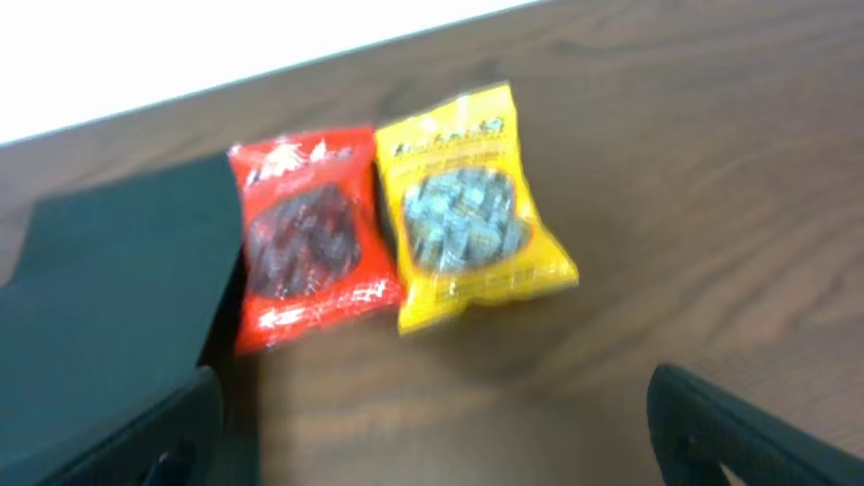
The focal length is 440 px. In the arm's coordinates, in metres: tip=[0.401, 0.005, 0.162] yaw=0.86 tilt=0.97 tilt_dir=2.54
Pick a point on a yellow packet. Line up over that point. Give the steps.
Yellow packet: pixel (481, 255)
Going straight down, the gripper lands at: (474, 461)
Gap right in the image: about 0.010 m
Gap up in the image: about 0.116 m
Image right, in the arm's axes = (cos(yaw), sin(yaw)) = (cos(0.86), sin(0.86)) = (0.652, 0.758)
Image up, in the arm's axes = (-sin(yaw), cos(yaw)) = (-0.758, 0.652)
Move = gap right * image right + gap up * image up = 0.010 * (0.652, 0.758) + 0.116 * (-0.758, 0.652) = (-0.081, 0.083) m
New position = tip + move = (0.401, 0.005) + (-0.081, 0.083) = (0.320, 0.088) m
Length of the move = sqrt((-0.081)^2 + 0.083^2) = 0.116 m
Already lined up (within 0.02 m)? 0.116 >= 0.02, so no
